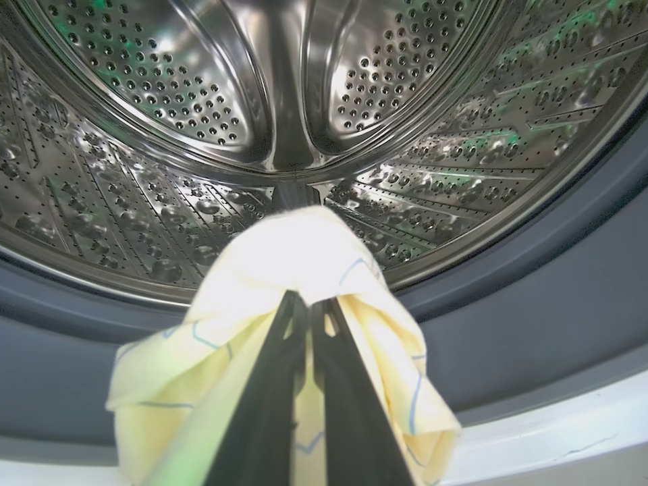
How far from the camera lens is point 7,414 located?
4.87 inches

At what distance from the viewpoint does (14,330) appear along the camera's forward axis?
143 millimetres

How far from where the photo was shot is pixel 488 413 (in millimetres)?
148

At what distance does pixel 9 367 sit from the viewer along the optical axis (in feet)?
0.44

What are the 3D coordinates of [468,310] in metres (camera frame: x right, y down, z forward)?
(0.075, 0.035, 0.173)

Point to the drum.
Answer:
(156, 101)

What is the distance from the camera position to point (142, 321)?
0.19m

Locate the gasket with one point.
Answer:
(561, 283)

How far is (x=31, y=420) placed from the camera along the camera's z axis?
12.9cm

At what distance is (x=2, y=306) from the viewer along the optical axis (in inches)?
5.67

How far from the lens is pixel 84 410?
0.475 feet

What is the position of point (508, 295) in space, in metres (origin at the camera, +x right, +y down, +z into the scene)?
(0.089, 0.026, 0.161)

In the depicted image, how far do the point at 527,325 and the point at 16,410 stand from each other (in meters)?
0.22
